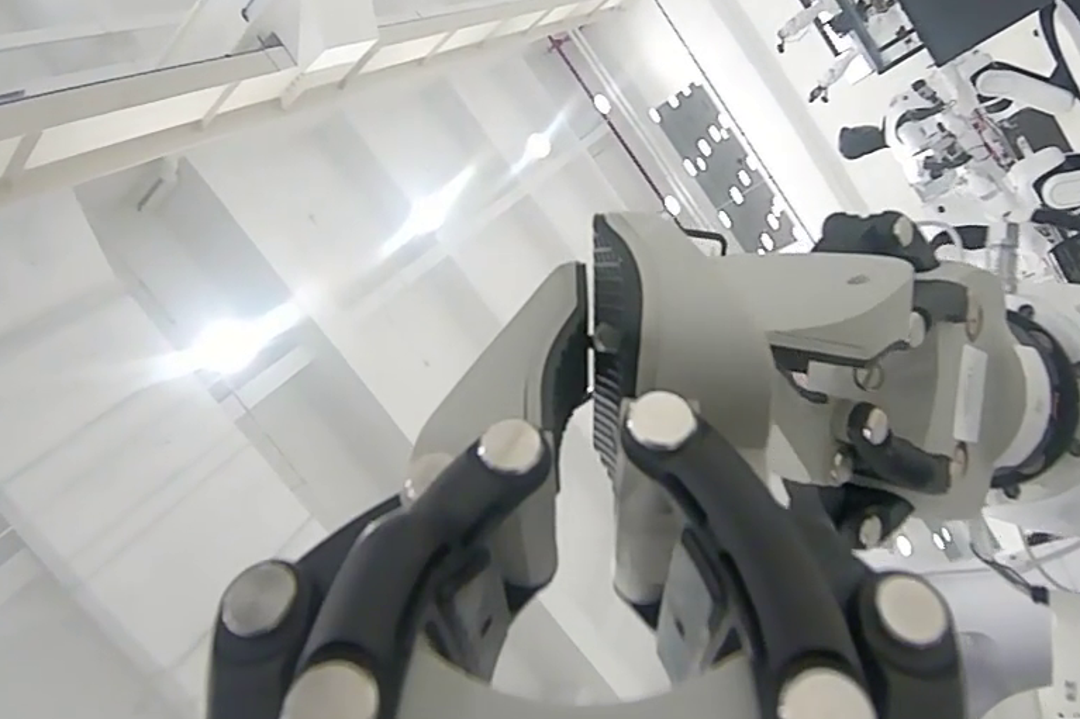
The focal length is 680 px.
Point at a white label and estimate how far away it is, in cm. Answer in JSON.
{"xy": [972, 384], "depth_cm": 19.5}
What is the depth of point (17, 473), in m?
2.72
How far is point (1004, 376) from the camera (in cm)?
20.0
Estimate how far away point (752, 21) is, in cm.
623.4
